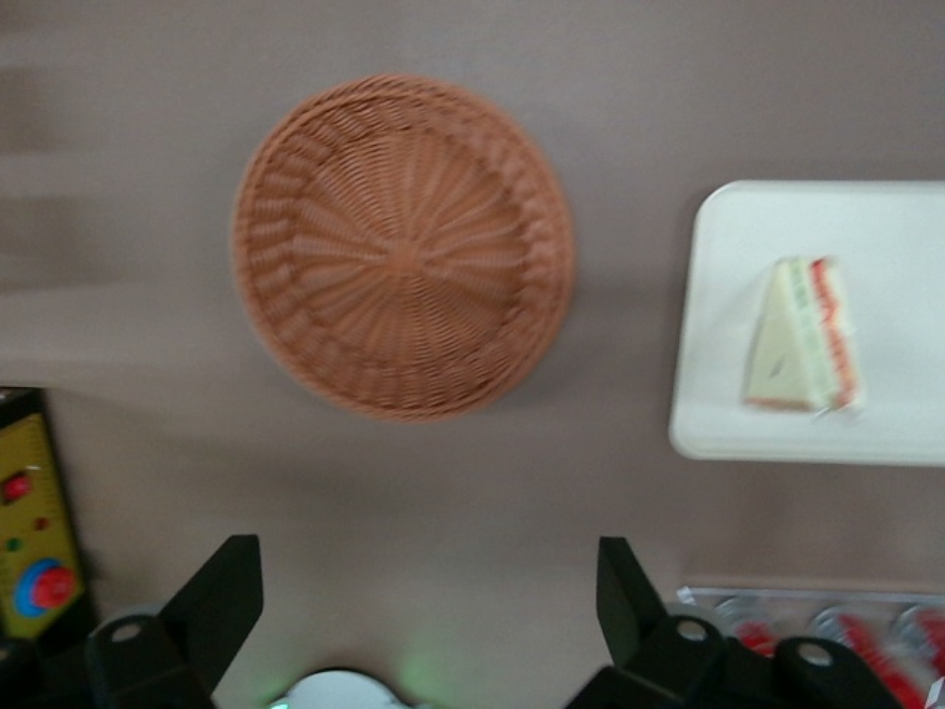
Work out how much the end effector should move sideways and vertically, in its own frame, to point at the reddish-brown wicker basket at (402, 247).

Left by 5.3 cm, up by 9.5 cm.

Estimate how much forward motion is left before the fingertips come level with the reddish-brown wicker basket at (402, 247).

About 38.2 cm.

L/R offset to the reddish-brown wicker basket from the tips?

Left by 5.3 cm.

